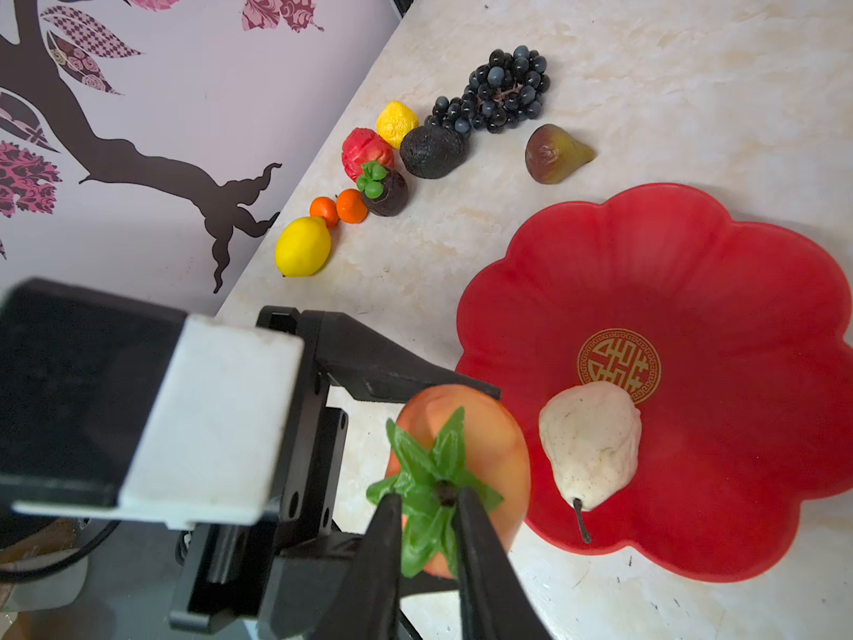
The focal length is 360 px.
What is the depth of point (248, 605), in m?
0.12
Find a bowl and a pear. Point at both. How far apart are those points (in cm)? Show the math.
Bowl: pixel (732, 278), depth: about 25.6 cm
Pear: pixel (590, 444), depth: about 22.6 cm
Gap across the image: about 15.2 cm
Depth gap = 25.6 - 22.6 = 3.0 cm
Distance = sqrt(gap across the image^2 + depth gap^2) = sqrt(15.2^2 + 3.0^2) = 15.5 cm
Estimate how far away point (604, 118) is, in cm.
38.4
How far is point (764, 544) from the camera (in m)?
0.19
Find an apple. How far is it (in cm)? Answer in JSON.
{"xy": [493, 454], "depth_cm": 11.6}
